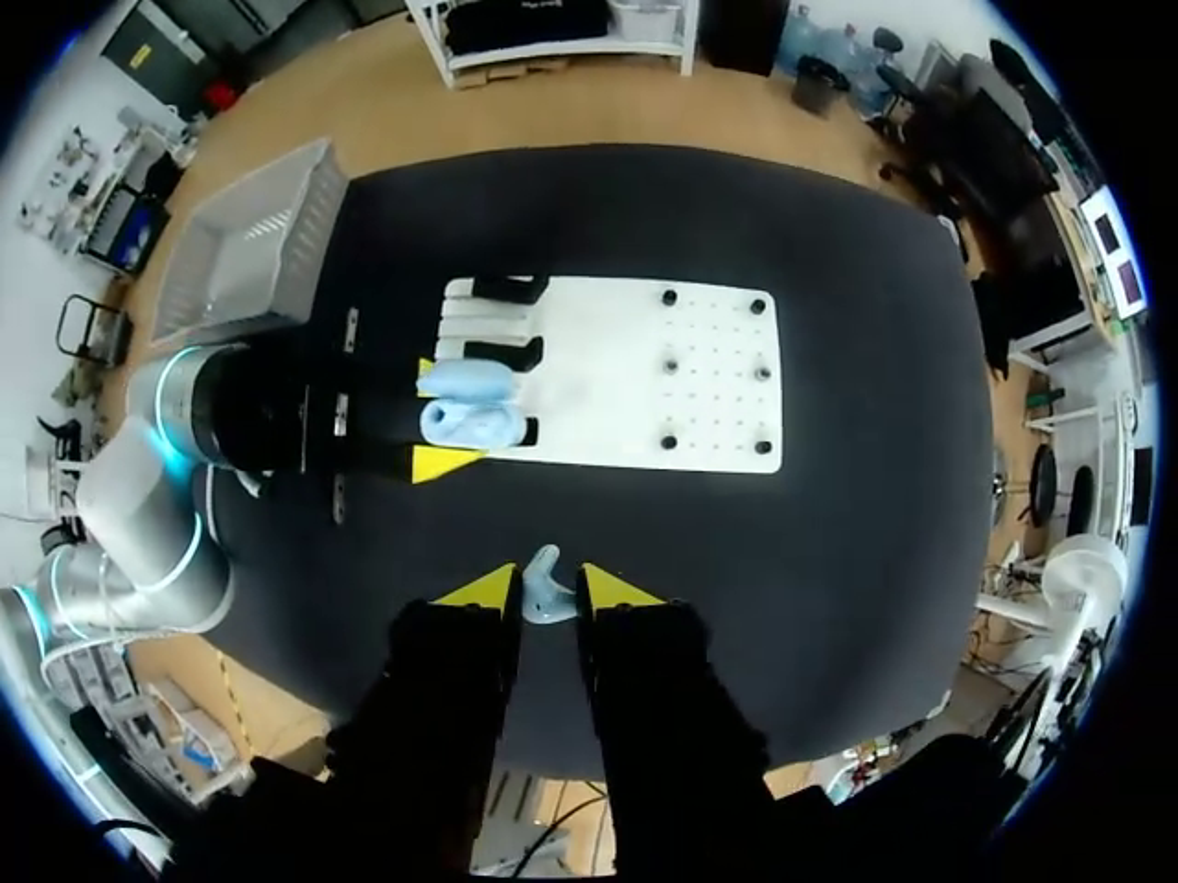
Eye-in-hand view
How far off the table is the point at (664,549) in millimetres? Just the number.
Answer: 0
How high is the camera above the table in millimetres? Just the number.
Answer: 310
